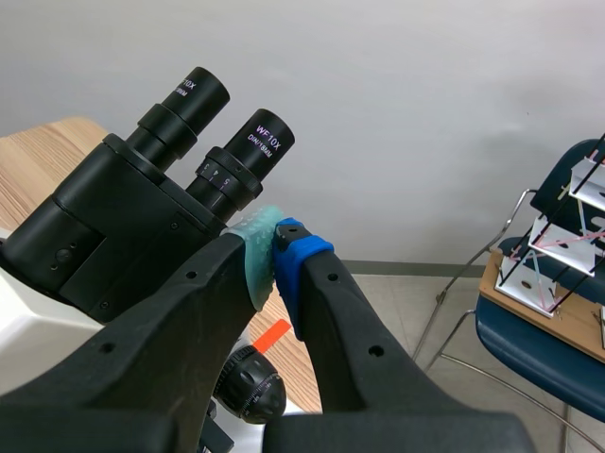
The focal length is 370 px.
[request] Depth reading at the point at column 303, row 18?
[reply] Approx. 871 millimeters.
[request] What margin of depth does the point at column 559, row 231 have over the point at column 3, row 140?
[reply] Approx. 254 millimeters.
[request] closer to camera: the point at column 231, row 83 or the point at column 512, row 373?
[reply] The point at column 231, row 83.
[request] Along the viewing direction, how far away is the point at column 542, row 429?
[reply] Approx. 1242 millimeters.
[request] distance from camera to the point at column 519, row 210?
[reply] Approx. 1301 millimeters.
